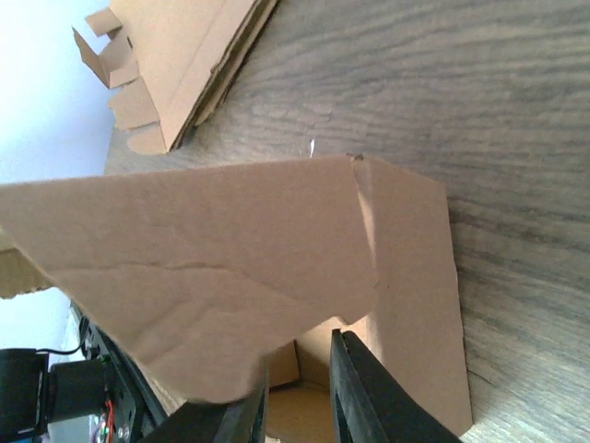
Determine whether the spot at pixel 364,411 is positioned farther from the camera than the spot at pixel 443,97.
no
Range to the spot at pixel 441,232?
5.6 inches
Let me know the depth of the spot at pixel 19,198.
2.1 inches
